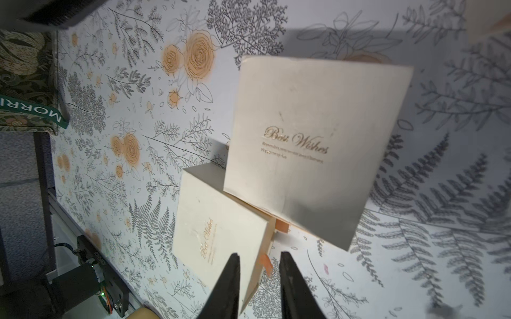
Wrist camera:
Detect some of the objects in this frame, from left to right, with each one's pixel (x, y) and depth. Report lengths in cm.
1. white gift box: [212, 225], 15.2 cm
2. white gift box: [309, 140], 10.4 cm

